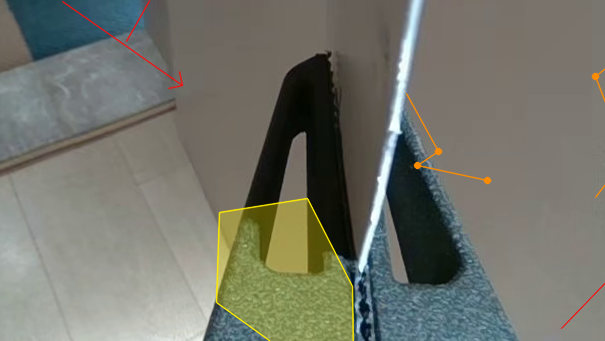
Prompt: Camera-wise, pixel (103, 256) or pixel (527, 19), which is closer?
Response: pixel (527, 19)

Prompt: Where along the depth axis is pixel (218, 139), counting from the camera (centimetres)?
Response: 94.8 cm

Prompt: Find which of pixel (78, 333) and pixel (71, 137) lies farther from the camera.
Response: pixel (71, 137)

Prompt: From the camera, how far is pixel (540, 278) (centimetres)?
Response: 36.0 cm

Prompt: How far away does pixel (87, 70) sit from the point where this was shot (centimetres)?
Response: 129.9 cm

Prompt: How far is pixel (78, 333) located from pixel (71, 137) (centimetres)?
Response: 37.5 cm

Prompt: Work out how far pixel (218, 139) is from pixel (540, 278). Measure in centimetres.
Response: 64.8 cm

